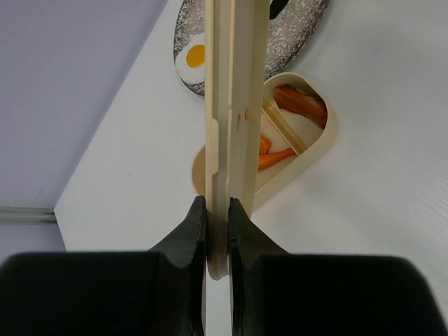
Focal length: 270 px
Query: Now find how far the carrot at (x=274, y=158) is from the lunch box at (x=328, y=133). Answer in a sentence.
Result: The Euclidean distance from the lunch box at (x=328, y=133) to the carrot at (x=274, y=158) measures 0.069 meters.
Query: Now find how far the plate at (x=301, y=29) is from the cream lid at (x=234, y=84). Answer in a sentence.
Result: The Euclidean distance from the cream lid at (x=234, y=84) to the plate at (x=301, y=29) measures 0.290 meters.
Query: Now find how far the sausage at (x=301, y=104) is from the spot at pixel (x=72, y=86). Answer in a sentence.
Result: The Euclidean distance from the spot at pixel (x=72, y=86) to the sausage at (x=301, y=104) measures 0.475 meters.
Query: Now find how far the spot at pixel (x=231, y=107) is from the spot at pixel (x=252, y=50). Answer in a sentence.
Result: The Euclidean distance from the spot at pixel (x=252, y=50) to the spot at pixel (x=231, y=107) measures 0.040 meters.
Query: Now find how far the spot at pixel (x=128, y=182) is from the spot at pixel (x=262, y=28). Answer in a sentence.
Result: The Euclidean distance from the spot at pixel (x=262, y=28) to the spot at pixel (x=128, y=182) measures 0.444 meters.
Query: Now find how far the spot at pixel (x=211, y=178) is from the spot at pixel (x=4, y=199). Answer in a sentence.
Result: The Euclidean distance from the spot at pixel (x=4, y=199) to the spot at pixel (x=211, y=178) measures 0.703 meters.
